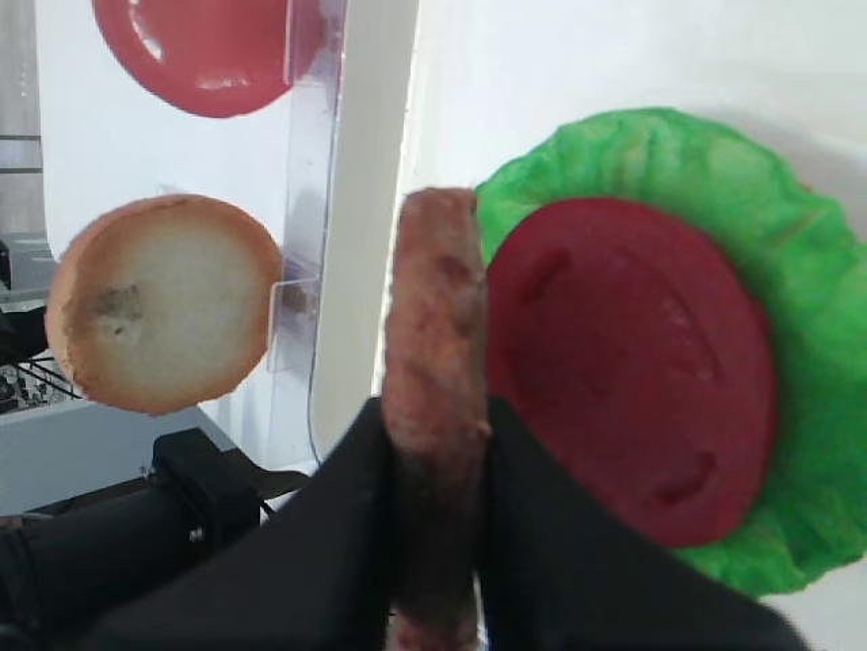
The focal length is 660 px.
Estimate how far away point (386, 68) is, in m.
0.23
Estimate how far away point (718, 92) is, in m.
0.16
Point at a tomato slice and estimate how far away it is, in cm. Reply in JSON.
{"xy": [623, 368], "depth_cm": 15.2}
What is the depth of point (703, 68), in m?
0.16
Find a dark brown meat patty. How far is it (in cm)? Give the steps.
Location: (434, 341)
Endpoints: (384, 420), (488, 418)
Apparent size = sqrt((488 - 384)**2 + (420 - 418)**2) = 104 px
Physical size ~ 1.6 cm
Distance = focal length * physical size / apparent size = 660 * 1.6 / 104 = 10.2 cm
